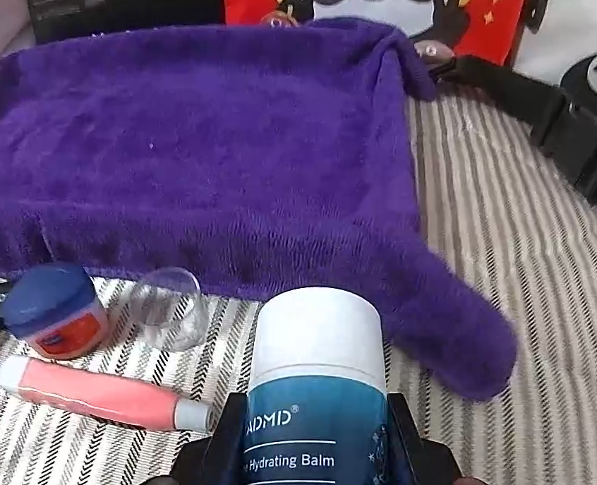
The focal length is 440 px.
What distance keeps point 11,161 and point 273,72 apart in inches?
7.47

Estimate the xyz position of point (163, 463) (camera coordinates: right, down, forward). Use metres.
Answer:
(-0.045, 0.071, 0.123)

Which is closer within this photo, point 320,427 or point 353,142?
point 320,427

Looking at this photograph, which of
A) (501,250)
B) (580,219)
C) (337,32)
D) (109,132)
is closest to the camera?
(501,250)

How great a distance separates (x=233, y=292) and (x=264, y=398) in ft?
0.24

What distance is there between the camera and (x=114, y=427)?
13.1 centimetres

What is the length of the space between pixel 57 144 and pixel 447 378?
26.0 cm

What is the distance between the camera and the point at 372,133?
8.65 inches

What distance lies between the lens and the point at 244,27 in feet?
0.94

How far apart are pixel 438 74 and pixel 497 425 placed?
242 mm

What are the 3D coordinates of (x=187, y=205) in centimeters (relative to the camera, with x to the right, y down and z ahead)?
(-5.3, -1.8, 20.1)

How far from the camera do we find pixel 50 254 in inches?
6.44

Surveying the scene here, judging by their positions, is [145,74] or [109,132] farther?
[145,74]

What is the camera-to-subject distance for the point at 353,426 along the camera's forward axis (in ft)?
0.28

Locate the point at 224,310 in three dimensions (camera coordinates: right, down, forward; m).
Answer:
(-0.029, 0.026, 0.164)

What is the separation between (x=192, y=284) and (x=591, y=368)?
0.548 ft

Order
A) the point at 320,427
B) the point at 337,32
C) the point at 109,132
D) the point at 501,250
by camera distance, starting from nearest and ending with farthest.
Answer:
the point at 320,427
the point at 501,250
the point at 109,132
the point at 337,32

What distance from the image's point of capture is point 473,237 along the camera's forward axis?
0.20 meters

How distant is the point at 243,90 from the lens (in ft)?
0.92

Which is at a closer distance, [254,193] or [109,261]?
[109,261]

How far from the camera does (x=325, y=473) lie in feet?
0.26

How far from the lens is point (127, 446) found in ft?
0.41
